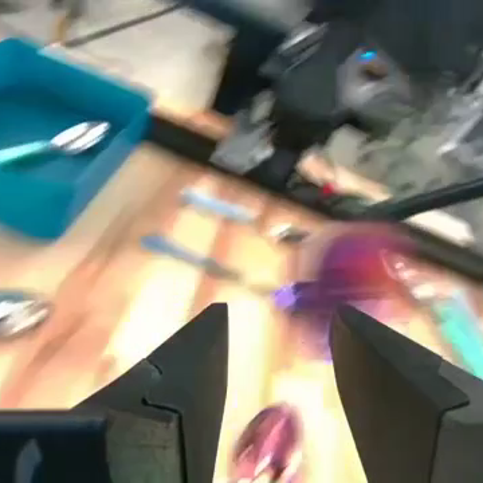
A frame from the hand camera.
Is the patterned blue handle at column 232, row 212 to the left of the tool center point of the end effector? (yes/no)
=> Yes.
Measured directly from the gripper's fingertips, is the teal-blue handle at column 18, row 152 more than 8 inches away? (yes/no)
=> Yes.
